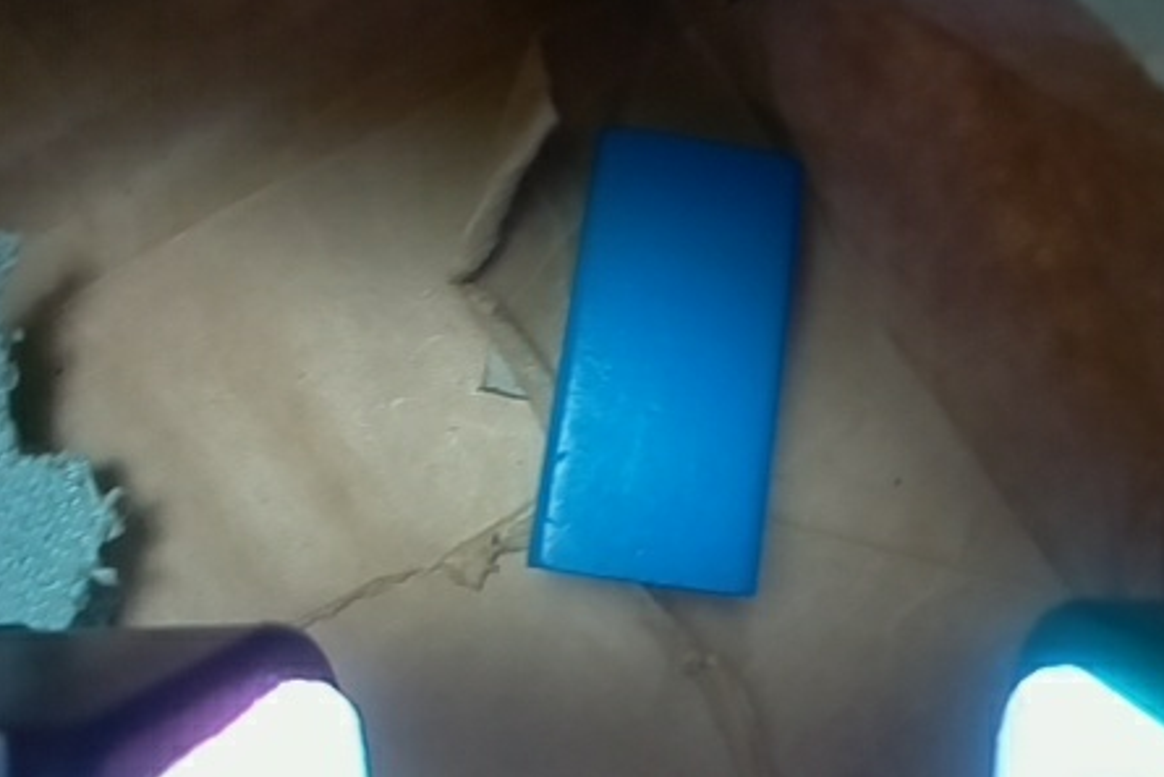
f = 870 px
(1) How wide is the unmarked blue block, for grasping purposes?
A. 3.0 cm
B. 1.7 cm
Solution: A
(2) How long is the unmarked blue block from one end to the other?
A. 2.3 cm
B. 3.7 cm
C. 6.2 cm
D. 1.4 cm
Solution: C
